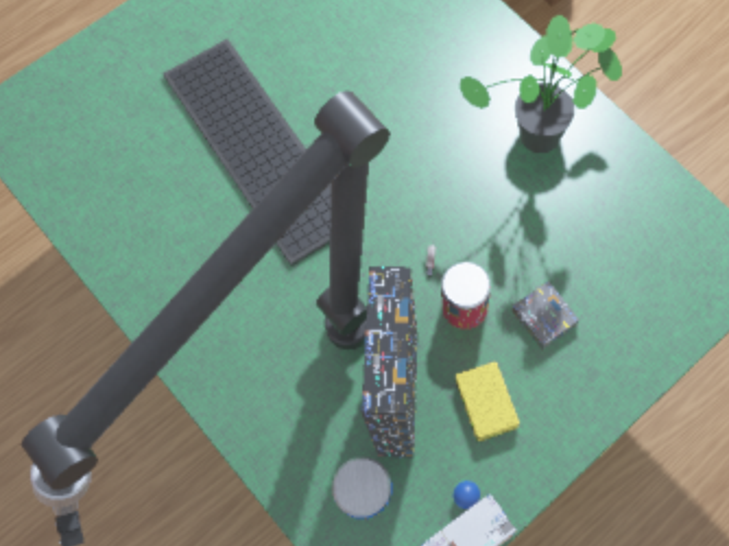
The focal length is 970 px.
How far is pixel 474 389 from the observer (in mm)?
1461

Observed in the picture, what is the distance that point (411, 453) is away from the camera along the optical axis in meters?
1.434

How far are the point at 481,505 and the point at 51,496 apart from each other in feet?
1.845

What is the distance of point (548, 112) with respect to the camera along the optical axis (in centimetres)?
155.2

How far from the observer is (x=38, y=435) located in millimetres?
1090

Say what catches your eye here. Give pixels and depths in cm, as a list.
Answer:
- can [361, 488]: 142.3 cm
- box [389, 361]: 120.8 cm

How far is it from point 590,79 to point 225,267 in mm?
641

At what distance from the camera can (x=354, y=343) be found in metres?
1.505

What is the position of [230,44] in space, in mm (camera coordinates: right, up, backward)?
(-234, 405, -1735)

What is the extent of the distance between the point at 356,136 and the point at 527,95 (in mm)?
481

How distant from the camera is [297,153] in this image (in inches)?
64.72

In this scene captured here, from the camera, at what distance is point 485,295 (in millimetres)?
1432

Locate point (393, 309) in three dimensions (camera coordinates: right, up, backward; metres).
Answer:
(0.039, -0.045, -1.231)

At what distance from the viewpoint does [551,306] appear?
1.502 metres
